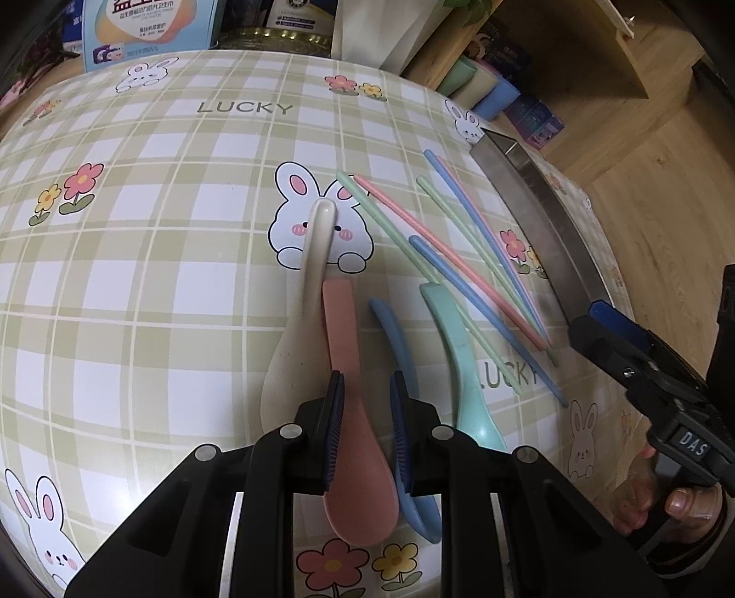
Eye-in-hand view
Looking at this photo, what's the depth of the cream spoon at x=313, y=276, in centimetres? 16 cm
How far is it from the blue spoon at x=391, y=331 over to the cream spoon at x=313, y=276, in centimetres? 6 cm
how far away is the point at x=309, y=321 from the camera in this shot
(Unit: centimetres) 15 cm
In terms of distance to the camera, which is greater: the pink spoon at x=342, y=322 or the blue spoon at x=391, y=331? the blue spoon
please estimate depth for the point at x=542, y=442
(Unit: centimetres) 19 cm
